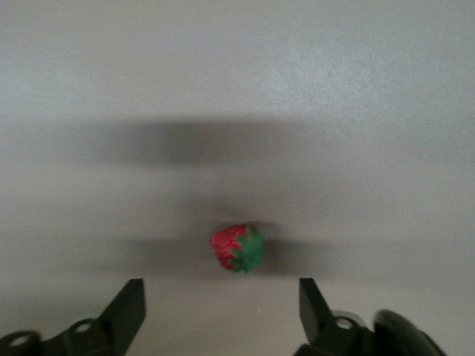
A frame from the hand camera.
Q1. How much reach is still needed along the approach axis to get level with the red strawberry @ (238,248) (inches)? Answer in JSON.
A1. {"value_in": 1.0}

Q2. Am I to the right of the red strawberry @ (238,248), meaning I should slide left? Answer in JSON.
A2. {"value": false}

